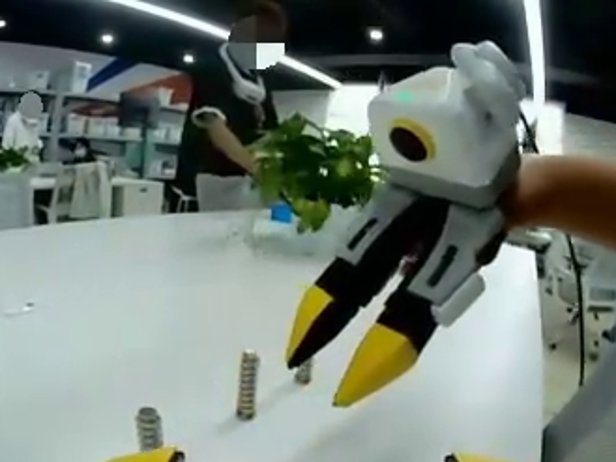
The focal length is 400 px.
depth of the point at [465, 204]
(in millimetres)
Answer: 211 millimetres
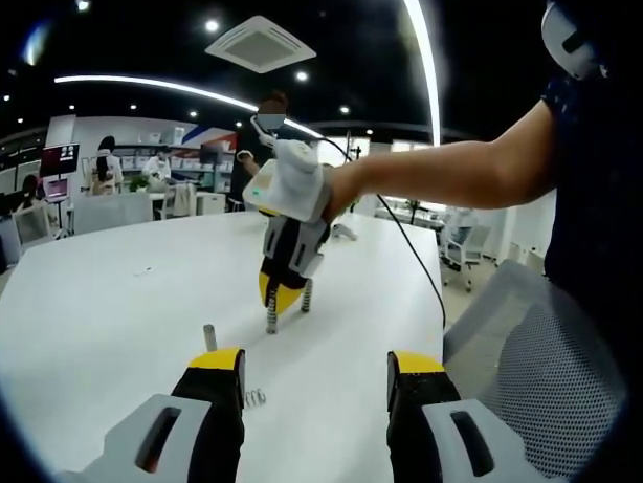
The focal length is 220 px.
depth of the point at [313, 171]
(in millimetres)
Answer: 197 millimetres
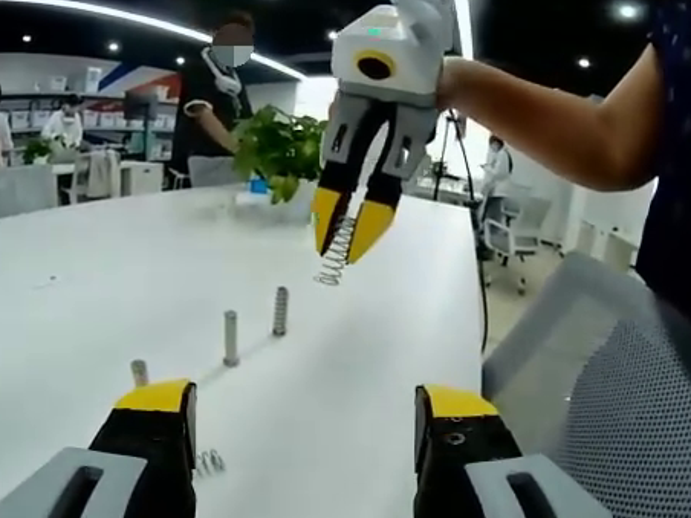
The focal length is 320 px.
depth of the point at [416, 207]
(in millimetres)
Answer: 1542 millimetres
